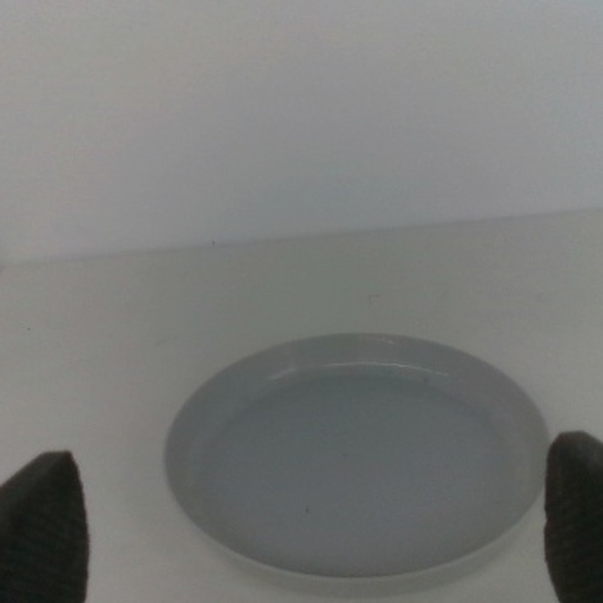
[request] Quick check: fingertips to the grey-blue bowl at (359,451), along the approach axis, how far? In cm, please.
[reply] 23.1 centimeters
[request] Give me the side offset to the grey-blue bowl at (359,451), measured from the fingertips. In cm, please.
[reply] right 2.7 centimeters
